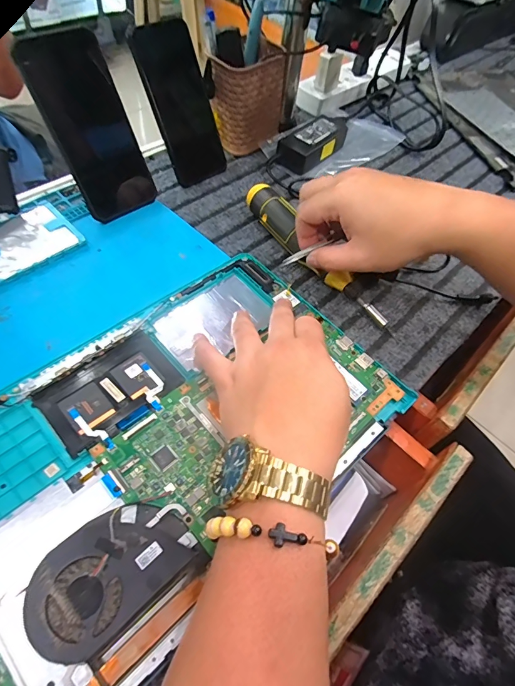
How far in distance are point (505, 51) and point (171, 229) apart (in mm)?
914

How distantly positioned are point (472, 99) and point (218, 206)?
55.3 centimetres

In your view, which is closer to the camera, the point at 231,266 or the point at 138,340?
the point at 138,340

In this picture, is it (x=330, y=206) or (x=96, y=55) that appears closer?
(x=330, y=206)

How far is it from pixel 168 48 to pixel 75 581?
517 millimetres

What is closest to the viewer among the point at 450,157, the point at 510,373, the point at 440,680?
the point at 440,680

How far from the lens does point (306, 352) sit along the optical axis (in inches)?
11.12

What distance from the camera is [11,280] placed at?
0.378 meters

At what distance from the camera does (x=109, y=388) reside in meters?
0.327

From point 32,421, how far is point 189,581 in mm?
170

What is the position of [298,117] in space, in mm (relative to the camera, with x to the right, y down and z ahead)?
(66, -356, 620)

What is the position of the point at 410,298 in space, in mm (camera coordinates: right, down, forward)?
(167, -48, 425)

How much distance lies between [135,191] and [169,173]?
0.256 feet

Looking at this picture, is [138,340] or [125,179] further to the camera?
[125,179]

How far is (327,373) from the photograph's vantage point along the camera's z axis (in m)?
0.270

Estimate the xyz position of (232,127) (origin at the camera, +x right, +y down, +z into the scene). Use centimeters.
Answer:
(-3.2, -28.1, 51.1)

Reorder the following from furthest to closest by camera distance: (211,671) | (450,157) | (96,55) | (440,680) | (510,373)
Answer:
(510,373)
(450,157)
(96,55)
(440,680)
(211,671)

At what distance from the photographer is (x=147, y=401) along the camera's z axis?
1.050ft

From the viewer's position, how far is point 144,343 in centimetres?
35.3

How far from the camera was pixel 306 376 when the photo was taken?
0.867 feet

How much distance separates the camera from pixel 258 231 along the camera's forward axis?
46.1cm

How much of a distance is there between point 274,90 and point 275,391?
43.1 centimetres

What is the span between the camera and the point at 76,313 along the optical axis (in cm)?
37.0
